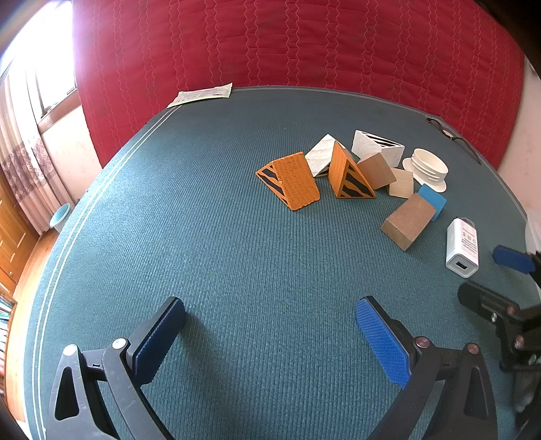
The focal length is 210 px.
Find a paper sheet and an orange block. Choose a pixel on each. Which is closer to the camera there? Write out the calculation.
Paper sheet: at (222, 90), depth ≈ 38.6 cm
Orange block: at (288, 176), depth ≈ 15.3 cm
Comparison: 15.3 < 38.6
Answer: orange block
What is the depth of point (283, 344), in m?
0.101
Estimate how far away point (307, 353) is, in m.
0.098
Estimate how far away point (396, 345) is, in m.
0.063
